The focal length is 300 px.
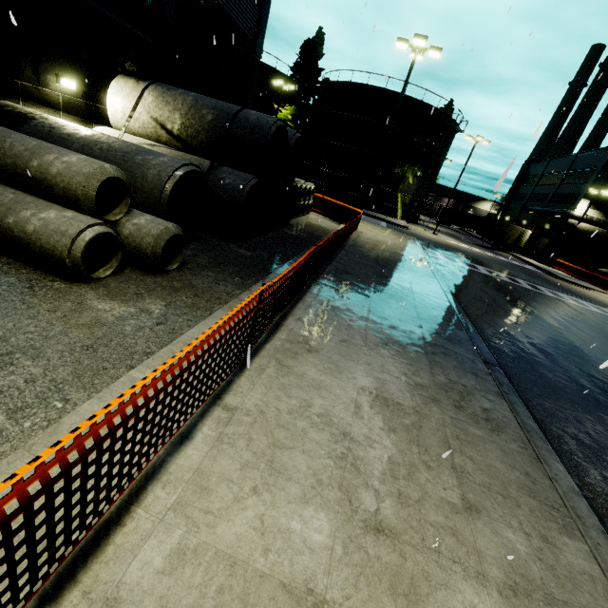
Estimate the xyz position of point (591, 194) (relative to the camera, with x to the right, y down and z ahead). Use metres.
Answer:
(35.83, -13.68, 37.91)

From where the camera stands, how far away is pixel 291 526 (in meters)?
2.39

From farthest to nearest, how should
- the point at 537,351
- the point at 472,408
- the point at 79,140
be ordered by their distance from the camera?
the point at 537,351 → the point at 79,140 → the point at 472,408

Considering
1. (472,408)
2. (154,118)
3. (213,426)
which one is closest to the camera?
(213,426)

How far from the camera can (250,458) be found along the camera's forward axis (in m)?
2.82

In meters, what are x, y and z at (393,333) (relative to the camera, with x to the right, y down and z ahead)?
(1.85, 0.62, 6.27)

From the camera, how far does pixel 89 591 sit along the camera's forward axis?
1766 mm

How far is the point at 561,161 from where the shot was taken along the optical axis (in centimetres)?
4684

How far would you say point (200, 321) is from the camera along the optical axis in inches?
193

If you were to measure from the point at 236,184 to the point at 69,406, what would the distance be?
738 cm

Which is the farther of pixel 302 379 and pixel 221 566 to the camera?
pixel 302 379

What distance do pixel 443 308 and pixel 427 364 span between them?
4028mm

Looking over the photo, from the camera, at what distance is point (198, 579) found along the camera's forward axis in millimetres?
1951

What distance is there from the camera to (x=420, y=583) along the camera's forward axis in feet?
7.52

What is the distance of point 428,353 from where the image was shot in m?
5.89

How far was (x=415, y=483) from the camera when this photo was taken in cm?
310

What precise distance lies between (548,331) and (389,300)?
291 inches

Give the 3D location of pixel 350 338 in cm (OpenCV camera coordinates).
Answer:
(84, 63, 552)

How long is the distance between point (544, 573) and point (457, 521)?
749 millimetres

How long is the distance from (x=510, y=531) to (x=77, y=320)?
5.50 m

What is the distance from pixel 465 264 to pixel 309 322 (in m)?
18.6

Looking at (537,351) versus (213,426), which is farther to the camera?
(537,351)

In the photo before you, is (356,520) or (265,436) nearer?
(356,520)
